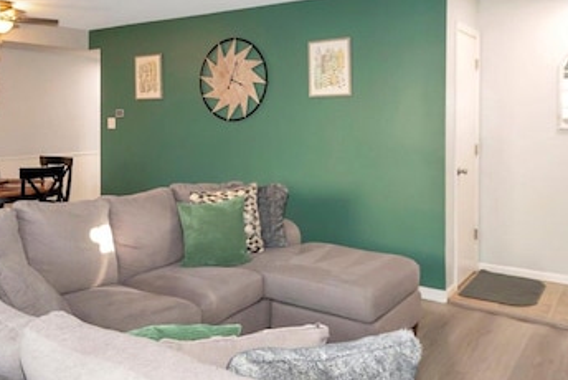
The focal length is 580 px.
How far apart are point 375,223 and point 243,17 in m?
2.24

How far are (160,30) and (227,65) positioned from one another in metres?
0.98

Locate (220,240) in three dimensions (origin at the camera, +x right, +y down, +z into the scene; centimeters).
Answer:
(-39, 30, 350)

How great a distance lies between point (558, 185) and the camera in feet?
16.6

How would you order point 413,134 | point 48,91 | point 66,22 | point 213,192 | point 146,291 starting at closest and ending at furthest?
point 146,291 < point 213,192 < point 413,134 < point 66,22 < point 48,91

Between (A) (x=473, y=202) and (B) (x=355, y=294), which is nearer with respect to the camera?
(B) (x=355, y=294)

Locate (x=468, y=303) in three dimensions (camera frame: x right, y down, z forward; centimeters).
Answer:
(130, 80, 455)

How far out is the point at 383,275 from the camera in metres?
3.46

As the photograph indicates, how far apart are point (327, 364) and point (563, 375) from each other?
2648 millimetres

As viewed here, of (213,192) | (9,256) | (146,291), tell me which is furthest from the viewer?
(213,192)

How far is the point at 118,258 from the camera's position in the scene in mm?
3179

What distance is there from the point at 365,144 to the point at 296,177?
0.73 m

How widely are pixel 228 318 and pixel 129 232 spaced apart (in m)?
0.73

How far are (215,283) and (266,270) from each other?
0.44 metres

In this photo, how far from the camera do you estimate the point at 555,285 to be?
5067 millimetres

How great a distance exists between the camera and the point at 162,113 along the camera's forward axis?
6.04 metres

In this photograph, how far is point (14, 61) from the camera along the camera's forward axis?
684 cm

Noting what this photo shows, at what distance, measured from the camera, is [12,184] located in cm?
505

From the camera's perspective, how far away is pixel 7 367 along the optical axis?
4.24 feet

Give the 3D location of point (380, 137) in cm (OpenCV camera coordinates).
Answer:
(75, -43, 475)

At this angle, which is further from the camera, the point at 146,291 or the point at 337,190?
the point at 337,190

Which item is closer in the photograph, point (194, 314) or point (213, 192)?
point (194, 314)

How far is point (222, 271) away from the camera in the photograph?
3.33 metres
